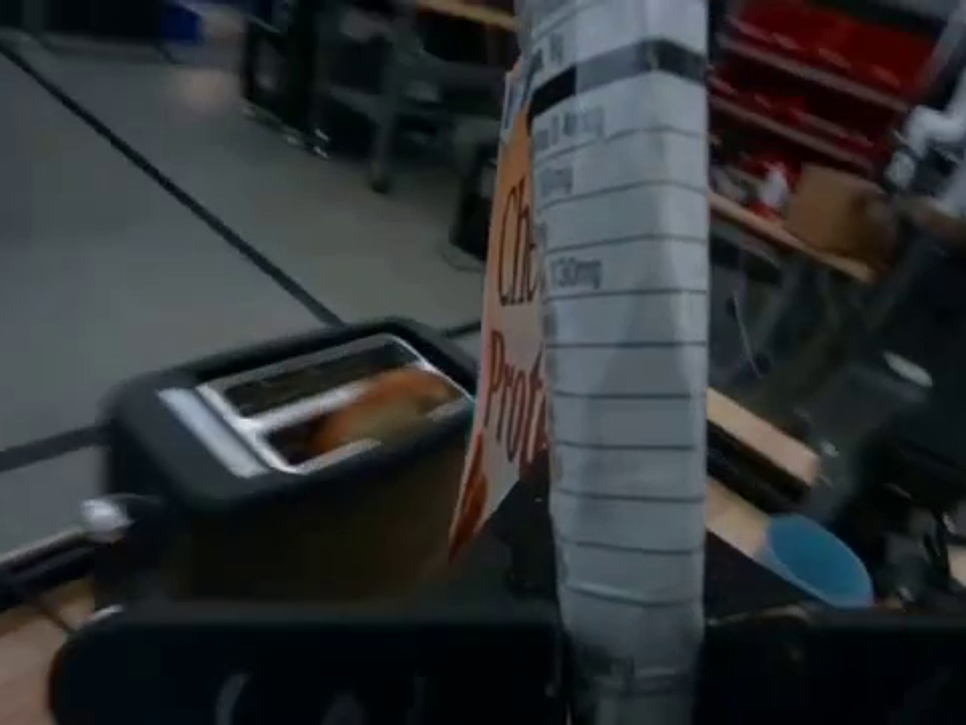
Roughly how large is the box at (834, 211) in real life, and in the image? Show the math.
True size ≈ 37.4 cm
Edges: (790, 197), (892, 231)
Size in the image = sqrt((892 - 790)^2 + (231 - 197)^2) = 108 px
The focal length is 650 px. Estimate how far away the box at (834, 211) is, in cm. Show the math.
Distance from the camera = focal length * true size / size in the image = 650 * 37.4 / 108 = 225.1 cm
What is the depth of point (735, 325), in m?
3.302
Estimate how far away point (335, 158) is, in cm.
376.3
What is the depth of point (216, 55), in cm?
480.1
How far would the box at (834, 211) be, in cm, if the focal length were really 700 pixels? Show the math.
Distance from the camera = focal length * true size / size in the image = 700 * 37.4 / 108 = 242.4 cm
